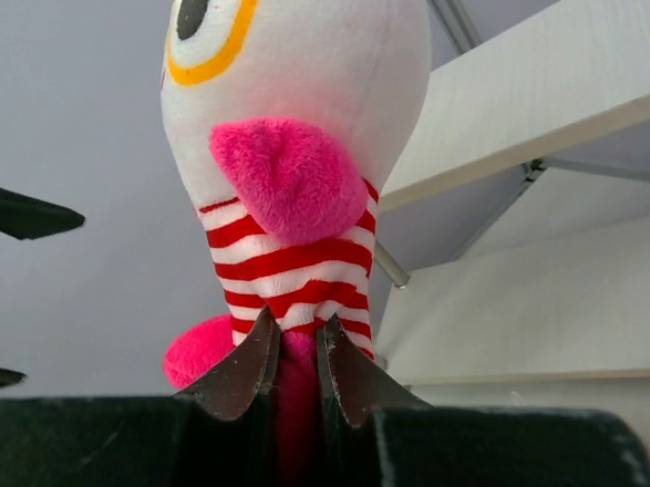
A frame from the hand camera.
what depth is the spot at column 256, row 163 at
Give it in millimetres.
111 mm, roughly.
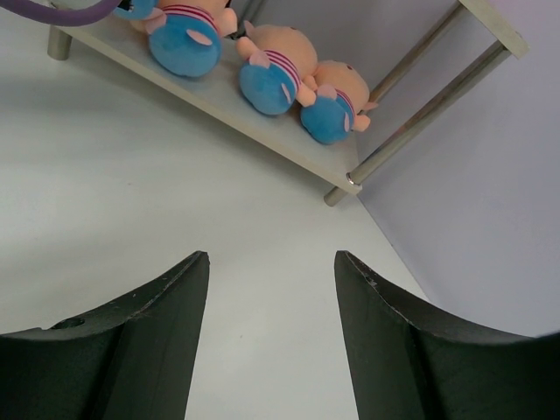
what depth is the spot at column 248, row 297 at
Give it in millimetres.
405 mm, roughly.
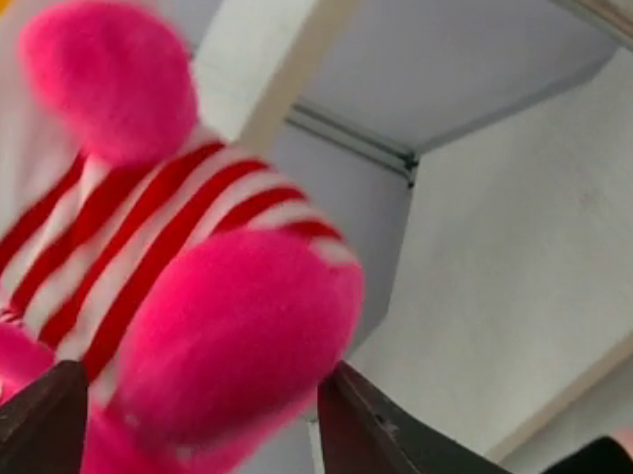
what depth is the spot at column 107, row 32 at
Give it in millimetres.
138 mm, roughly.
